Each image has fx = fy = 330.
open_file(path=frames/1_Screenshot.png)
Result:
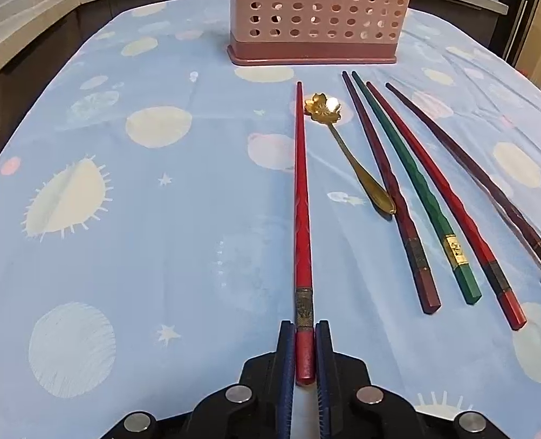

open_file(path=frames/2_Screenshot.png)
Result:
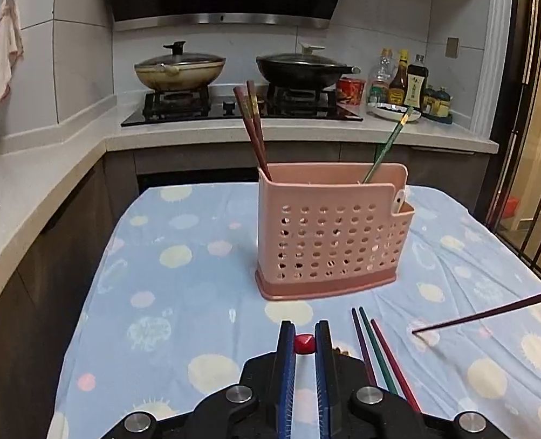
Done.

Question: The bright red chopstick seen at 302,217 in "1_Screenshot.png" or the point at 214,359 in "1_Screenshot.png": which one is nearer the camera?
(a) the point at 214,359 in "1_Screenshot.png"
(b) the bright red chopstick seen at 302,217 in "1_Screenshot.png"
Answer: (a)

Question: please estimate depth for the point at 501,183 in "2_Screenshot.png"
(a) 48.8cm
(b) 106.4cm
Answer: (b)

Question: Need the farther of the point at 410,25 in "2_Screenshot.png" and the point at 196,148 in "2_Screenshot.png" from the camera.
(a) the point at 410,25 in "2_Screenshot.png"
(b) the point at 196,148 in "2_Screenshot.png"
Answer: (a)

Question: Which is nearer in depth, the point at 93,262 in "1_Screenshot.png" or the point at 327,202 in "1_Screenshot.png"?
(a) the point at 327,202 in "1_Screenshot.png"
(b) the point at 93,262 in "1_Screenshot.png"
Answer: (b)

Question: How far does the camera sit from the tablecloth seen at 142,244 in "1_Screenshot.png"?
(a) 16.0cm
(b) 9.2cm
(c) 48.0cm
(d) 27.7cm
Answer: (a)

